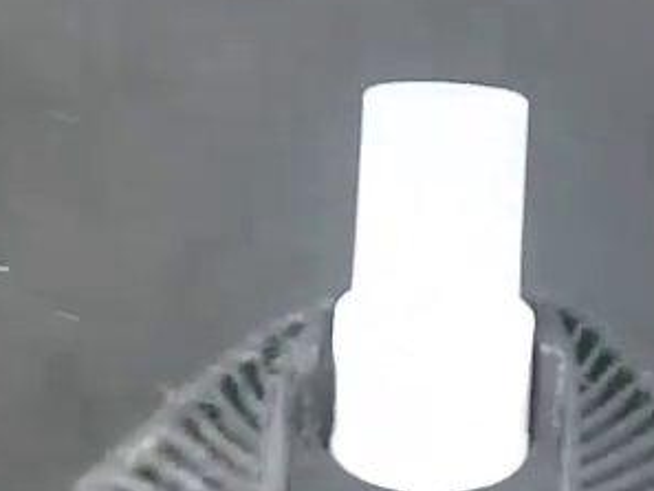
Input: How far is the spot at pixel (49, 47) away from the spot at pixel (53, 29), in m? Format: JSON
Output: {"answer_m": 0.005}
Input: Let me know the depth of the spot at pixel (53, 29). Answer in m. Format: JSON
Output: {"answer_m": 0.277}
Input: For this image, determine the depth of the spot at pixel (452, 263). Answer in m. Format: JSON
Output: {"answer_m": 0.113}
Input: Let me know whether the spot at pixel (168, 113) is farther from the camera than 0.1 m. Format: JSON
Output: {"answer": true}
